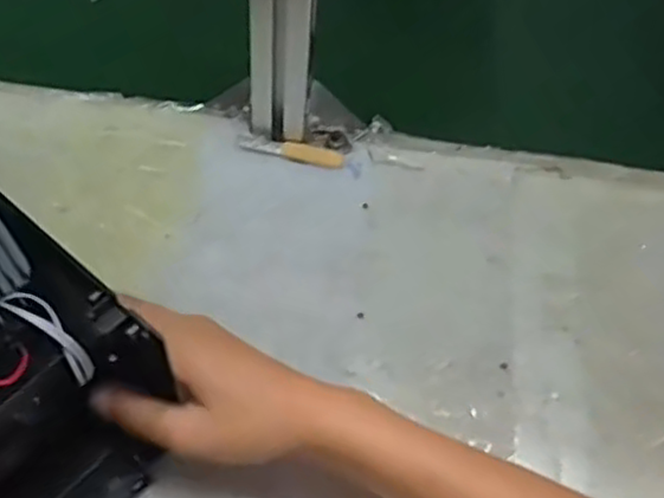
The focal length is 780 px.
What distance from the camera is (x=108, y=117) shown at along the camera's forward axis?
59.9cm

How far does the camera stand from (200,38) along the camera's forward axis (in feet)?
2.773

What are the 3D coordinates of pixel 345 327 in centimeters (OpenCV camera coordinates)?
(0.8, 5.1, 52.0)

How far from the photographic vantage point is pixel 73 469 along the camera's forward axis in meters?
0.444

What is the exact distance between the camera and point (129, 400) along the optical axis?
0.413 m

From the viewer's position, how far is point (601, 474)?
48.1 cm

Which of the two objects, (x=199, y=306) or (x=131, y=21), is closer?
(x=199, y=306)

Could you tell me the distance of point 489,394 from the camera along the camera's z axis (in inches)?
19.76

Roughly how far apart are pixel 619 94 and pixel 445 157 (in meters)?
0.351

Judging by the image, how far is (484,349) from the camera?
0.518 metres

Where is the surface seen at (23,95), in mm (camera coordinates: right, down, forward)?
(-254, -126, 616)

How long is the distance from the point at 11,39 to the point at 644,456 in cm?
72.9

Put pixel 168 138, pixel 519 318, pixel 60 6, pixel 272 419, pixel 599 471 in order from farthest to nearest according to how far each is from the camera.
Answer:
pixel 60 6 > pixel 168 138 > pixel 519 318 > pixel 599 471 > pixel 272 419

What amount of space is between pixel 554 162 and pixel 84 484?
1.341 ft

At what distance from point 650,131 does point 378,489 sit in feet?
1.964

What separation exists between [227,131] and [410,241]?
16.3 centimetres

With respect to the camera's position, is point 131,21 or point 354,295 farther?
point 131,21

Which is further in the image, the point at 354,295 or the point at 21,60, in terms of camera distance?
the point at 21,60

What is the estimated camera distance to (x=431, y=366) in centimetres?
50.9

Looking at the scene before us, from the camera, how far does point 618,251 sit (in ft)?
1.840

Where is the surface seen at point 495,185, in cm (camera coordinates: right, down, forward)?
(12.1, -4.9, 59.5)

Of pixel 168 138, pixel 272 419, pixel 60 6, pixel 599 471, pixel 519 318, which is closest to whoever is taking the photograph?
pixel 272 419

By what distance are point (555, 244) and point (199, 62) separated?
0.470 meters
